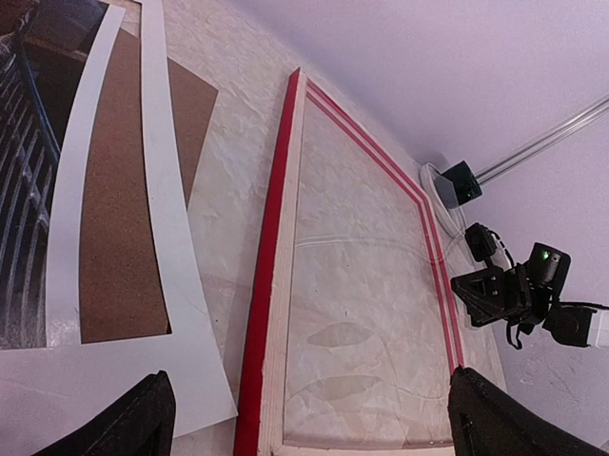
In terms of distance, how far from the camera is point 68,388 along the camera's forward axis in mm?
103

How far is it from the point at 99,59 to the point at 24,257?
15.5cm

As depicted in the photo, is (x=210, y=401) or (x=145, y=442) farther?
(x=210, y=401)

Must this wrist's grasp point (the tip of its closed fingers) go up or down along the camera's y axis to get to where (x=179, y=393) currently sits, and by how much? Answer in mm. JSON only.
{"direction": "down", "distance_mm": 28}

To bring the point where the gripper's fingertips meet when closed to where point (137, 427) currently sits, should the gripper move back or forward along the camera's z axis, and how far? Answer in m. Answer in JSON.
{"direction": "back", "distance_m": 0.024}

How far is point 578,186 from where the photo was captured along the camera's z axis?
0.640 m

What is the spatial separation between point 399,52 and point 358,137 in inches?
7.83

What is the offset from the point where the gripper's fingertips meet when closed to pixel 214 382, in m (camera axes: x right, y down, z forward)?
(-0.048, 0.029, 0.062)

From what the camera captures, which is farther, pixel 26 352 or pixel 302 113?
pixel 302 113

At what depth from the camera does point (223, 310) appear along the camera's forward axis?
0.190 m

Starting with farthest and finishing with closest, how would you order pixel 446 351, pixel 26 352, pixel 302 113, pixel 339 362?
1. pixel 446 351
2. pixel 302 113
3. pixel 339 362
4. pixel 26 352

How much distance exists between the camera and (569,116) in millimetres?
667

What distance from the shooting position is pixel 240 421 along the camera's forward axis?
15.5cm

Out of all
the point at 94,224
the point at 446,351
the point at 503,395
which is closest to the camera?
the point at 503,395

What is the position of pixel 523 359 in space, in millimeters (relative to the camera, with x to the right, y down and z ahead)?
(497, 299, 614)

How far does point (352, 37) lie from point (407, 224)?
319 mm

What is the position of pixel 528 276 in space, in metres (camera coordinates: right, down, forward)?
(0.326, 0.071, 0.414)

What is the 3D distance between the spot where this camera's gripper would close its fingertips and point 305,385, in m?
0.125

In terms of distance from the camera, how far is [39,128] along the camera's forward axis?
0.138 metres

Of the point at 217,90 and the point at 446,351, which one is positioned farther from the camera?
the point at 446,351

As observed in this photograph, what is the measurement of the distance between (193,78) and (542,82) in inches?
29.05

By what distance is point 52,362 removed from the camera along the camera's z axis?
10.3 centimetres

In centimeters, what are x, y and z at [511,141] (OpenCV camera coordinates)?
(53.4, -22.7, 73.9)

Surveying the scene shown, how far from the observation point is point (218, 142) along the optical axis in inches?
9.98

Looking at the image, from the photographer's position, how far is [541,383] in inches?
22.10

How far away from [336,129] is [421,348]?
0.998 ft

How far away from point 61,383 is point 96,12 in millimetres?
269
